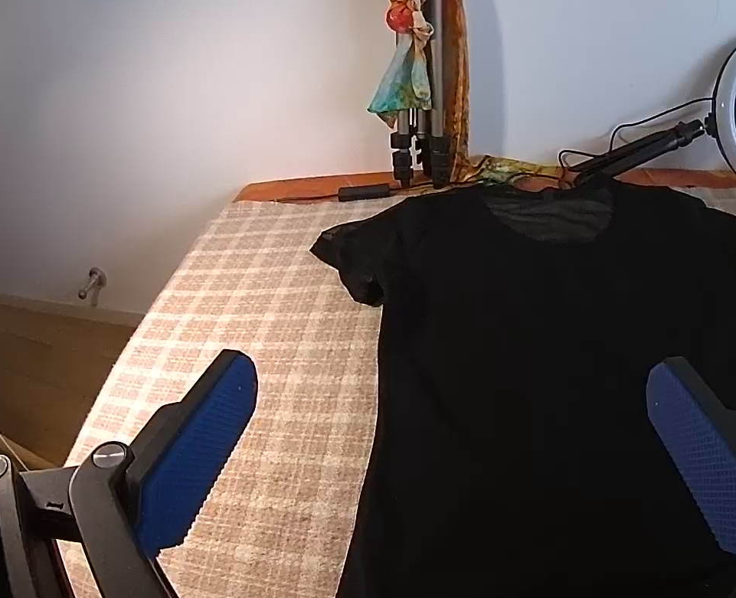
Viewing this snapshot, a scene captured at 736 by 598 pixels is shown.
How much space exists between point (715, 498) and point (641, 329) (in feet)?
1.165

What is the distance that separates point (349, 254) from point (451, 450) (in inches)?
10.70

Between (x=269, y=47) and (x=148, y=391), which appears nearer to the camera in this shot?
(x=148, y=391)

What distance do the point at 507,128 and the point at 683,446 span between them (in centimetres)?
62.6

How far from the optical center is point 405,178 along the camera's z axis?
2.111 ft

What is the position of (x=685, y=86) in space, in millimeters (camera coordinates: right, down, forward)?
(458, -302, 519)

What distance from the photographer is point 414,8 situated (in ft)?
1.623

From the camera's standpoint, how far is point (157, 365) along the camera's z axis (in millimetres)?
430

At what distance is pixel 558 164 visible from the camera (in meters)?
0.644

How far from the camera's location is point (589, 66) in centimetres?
54.1

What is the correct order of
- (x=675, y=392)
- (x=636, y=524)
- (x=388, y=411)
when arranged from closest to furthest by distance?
(x=675, y=392), (x=636, y=524), (x=388, y=411)

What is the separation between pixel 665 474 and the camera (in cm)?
26.7

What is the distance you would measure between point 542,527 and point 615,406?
118 millimetres

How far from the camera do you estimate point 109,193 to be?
0.836 m

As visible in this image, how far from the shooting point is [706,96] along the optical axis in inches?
20.33

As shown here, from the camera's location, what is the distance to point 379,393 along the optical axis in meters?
0.377

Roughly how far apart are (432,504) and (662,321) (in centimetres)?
26.7

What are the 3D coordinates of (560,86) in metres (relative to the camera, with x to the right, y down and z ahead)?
(0.265, -0.295, 0.570)

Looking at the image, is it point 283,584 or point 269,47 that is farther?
point 269,47

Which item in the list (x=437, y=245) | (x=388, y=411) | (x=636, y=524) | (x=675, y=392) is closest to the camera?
(x=675, y=392)

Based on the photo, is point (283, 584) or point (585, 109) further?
point (585, 109)

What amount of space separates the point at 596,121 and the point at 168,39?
680 mm

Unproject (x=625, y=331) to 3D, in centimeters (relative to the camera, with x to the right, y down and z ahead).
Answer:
(22.7, 3.5, 37.5)
